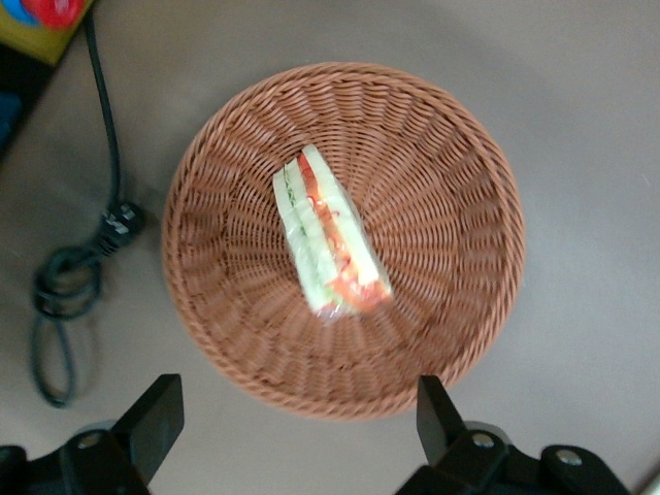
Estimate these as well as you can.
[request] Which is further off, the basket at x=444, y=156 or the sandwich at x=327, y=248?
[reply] the basket
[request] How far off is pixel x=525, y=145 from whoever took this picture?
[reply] approx. 14.2 inches
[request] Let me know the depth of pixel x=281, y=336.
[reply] approx. 14.9 inches
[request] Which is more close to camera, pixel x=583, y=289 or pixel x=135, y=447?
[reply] pixel x=135, y=447
